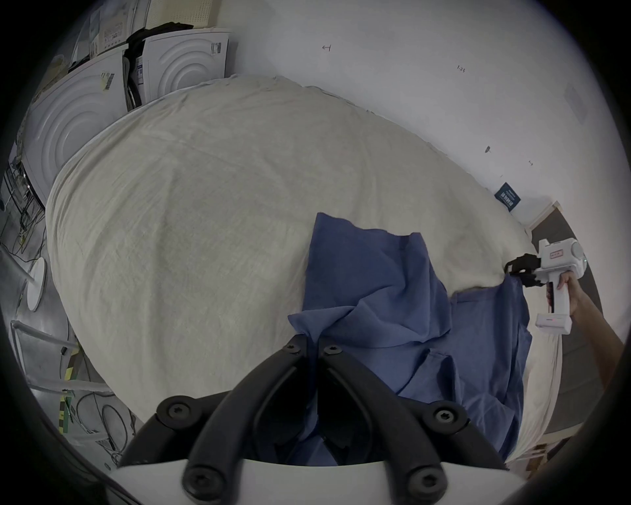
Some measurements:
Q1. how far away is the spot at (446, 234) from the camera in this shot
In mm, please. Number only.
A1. 282

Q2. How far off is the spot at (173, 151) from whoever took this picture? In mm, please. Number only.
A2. 227

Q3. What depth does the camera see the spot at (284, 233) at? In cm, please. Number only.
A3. 19.8

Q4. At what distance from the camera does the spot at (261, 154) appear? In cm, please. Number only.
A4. 26.2

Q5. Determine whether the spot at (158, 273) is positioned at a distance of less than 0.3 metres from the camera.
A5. yes

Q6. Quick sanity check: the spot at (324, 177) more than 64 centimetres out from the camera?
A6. no

